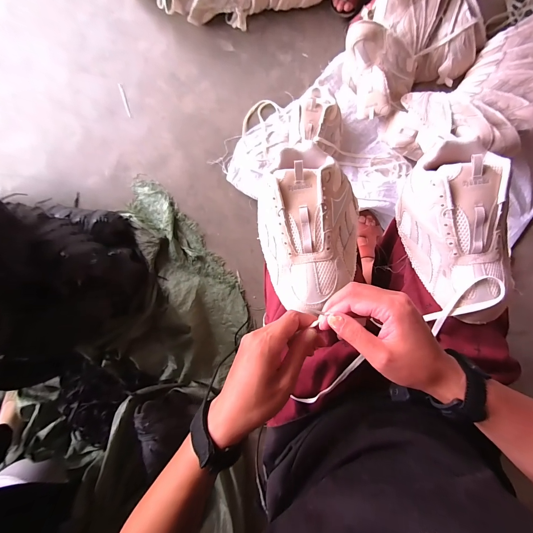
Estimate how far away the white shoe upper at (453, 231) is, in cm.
36.9
